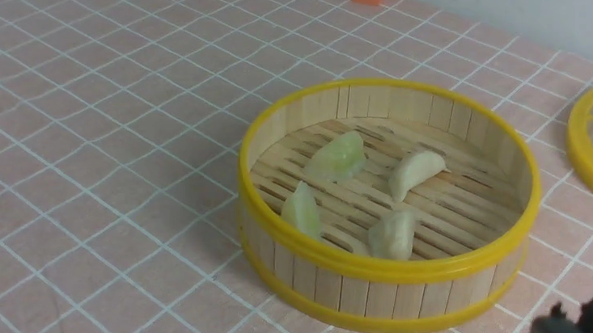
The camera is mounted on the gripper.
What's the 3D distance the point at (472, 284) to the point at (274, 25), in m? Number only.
0.419
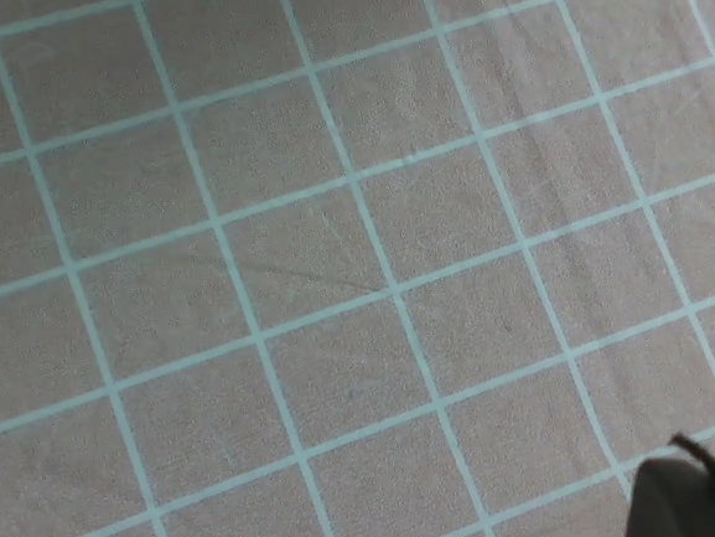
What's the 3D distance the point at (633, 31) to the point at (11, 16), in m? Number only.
0.230
